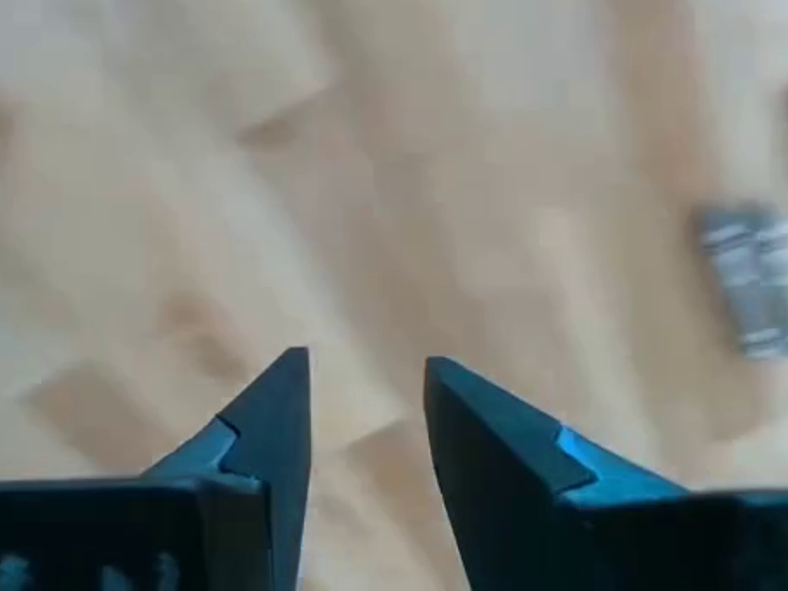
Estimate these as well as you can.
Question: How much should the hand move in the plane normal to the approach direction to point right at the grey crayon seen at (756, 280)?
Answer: 0.18m right; 0.03m down

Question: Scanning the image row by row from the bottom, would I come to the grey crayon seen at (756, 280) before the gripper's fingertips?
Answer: no

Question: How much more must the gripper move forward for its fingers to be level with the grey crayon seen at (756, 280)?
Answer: 0.14m

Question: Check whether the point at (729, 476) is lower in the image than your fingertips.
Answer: yes

